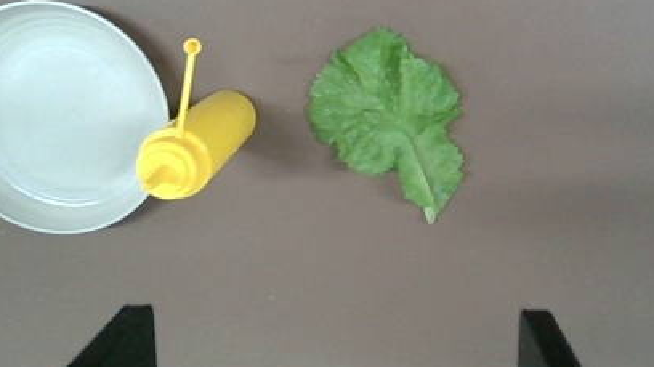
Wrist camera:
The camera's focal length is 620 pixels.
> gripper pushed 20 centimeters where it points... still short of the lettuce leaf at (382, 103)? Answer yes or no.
yes
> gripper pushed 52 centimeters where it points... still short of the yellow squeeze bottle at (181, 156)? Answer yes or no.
no
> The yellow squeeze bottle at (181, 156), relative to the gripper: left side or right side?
left
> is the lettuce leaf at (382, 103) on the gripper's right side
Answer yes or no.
yes
